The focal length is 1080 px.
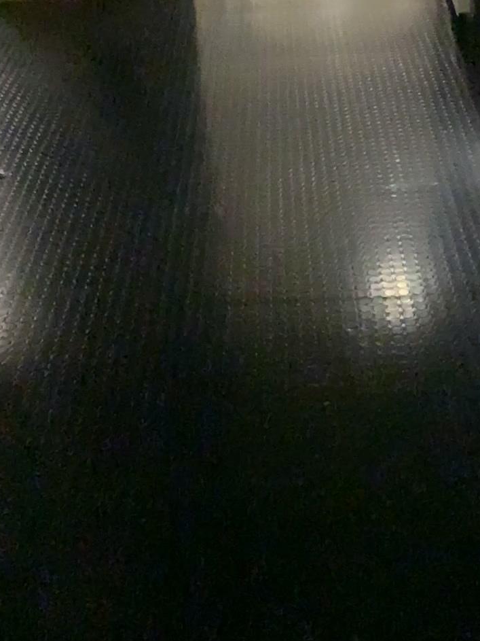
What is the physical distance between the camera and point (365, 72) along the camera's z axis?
402cm

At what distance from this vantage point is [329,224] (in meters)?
3.05

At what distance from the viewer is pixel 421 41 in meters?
4.25

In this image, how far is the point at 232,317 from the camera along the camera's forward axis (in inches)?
106

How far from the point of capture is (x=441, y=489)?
6.96 feet

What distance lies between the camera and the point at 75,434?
235 cm

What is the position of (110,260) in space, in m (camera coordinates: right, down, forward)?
(-0.35, -0.16, 2.99)

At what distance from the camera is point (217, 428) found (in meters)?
2.34

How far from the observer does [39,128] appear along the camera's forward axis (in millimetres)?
3765

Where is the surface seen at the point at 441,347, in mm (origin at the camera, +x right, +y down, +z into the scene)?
(473, 63, 2530)

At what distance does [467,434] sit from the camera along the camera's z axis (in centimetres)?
226

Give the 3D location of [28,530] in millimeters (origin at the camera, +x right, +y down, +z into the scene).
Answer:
(-401, 399, 2119)
